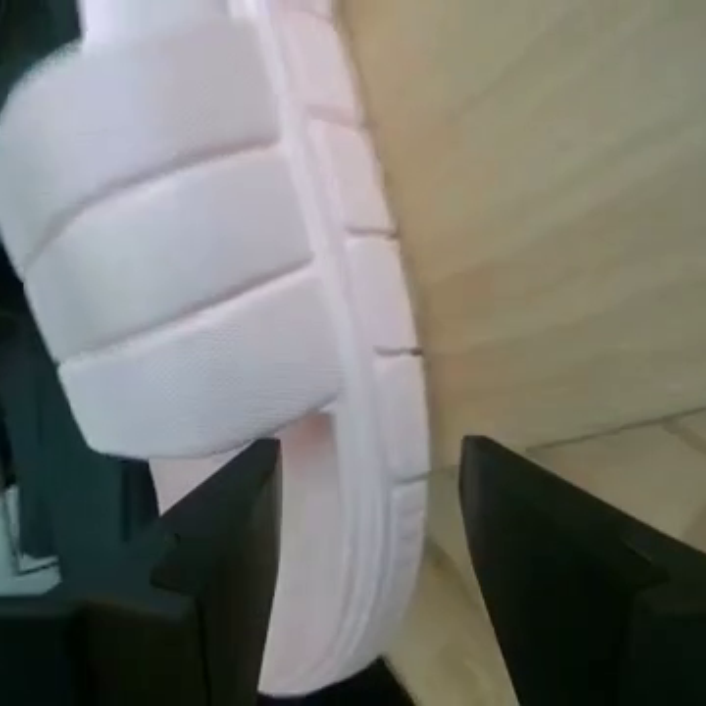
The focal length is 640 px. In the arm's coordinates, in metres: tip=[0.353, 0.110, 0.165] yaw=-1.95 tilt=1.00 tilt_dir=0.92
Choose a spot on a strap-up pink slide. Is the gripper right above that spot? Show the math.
Strap-up pink slide: pixel (185, 195)
Where the gripper would land: (486, 438)
Error right in the picture ≈ -0.027 m
Error up in the picture ≈ 0.046 m
Picture right, in the arm's axes = (cos(yaw), sin(yaw)) = (cos(-1.95), sin(-1.95)) = (-0.370, -0.929)
Picture up, in the arm's axes = (-sin(yaw), cos(yaw)) = (0.929, -0.370)
Move = error right × picture right + error up × picture up = -0.027 × (-0.370, -0.929) + 0.046 × (0.929, -0.370) = (0.053, 0.008) m
Goal = tip + move = (0.353, 0.110) + (0.053, 0.008) = (0.406, 0.118) m
Distance to move = √(0.053² + 0.008²) = 0.054 m
Lined up (within 0.02 m)? 0.054 ≥ 0.02, so no
